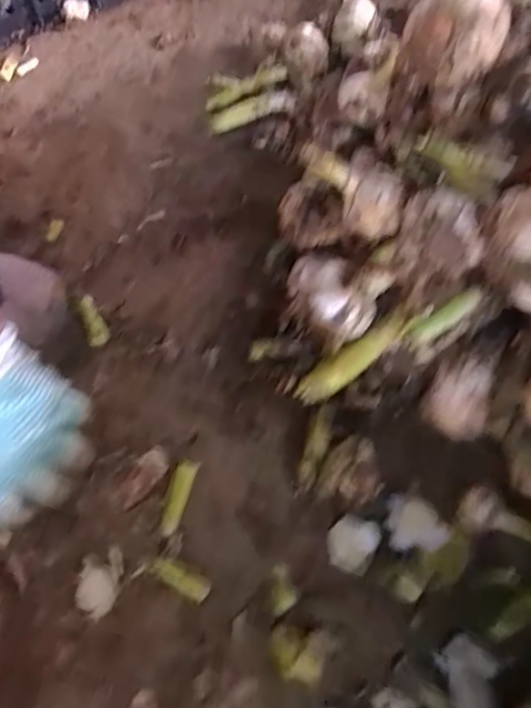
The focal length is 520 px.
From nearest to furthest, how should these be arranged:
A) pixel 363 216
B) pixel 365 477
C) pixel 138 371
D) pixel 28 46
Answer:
pixel 363 216 → pixel 365 477 → pixel 138 371 → pixel 28 46

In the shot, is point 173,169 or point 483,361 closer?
point 483,361

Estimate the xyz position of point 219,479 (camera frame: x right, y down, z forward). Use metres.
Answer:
(-0.033, 0.082, 0.372)

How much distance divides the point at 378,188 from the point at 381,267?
0.163 ft

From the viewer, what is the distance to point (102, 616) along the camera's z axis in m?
0.350

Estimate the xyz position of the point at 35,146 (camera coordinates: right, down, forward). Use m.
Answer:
(-0.232, -0.209, 0.479)

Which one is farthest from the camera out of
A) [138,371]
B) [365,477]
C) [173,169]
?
[173,169]

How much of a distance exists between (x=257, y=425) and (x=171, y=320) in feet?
0.351

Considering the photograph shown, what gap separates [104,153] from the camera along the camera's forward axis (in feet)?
1.566

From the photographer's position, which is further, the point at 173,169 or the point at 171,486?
the point at 173,169

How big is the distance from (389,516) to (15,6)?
1.999 ft

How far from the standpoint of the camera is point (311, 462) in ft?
1.193

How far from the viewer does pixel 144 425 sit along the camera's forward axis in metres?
0.382

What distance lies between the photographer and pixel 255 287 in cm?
42.1

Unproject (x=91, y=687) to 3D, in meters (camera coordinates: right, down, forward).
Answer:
(-0.103, 0.190, 0.332)

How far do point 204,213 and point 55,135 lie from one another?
18.9 cm

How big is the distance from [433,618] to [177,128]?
44.9 centimetres

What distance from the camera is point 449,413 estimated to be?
350 millimetres

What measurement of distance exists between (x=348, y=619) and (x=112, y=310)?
265mm

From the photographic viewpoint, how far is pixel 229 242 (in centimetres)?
43.7

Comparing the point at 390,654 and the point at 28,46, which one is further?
the point at 28,46

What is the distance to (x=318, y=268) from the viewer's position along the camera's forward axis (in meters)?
0.330

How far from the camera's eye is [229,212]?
453mm
